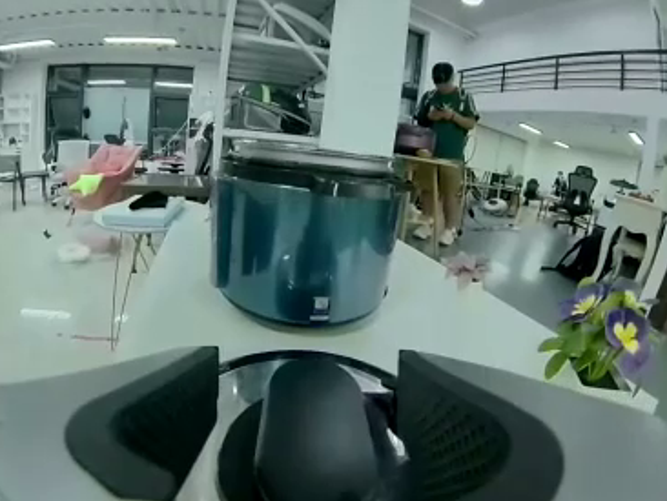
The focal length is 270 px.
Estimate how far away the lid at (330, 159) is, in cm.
29.9
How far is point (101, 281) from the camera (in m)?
1.644
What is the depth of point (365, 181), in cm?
25.3
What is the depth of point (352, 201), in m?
0.272
